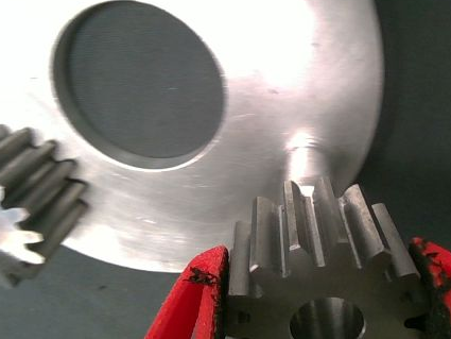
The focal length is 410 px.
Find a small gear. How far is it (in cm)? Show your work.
Position in the image: (326, 292)
Edges: (229, 285), (420, 285)
Apparent size = 420 - 229 = 191 px
Actual size: about 3.8 cm
Distance from the camera = focal length * actual size / apparent size = 410 * 3.8 / 191 = 8.2 cm
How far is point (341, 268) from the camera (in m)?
0.078
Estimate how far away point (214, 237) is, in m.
0.143
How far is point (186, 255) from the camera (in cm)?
14.6
